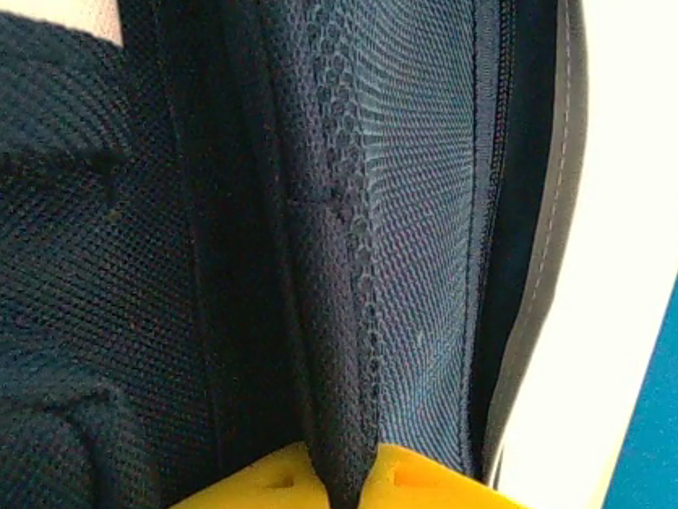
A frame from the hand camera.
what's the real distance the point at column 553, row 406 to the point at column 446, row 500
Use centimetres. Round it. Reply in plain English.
Straight-line distance, the point at column 553, row 406 to the point at column 446, row 500: 66 cm.
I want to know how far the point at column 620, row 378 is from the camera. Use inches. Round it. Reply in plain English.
In this image, the depth of the point at column 620, row 378 is roughly 26 in.
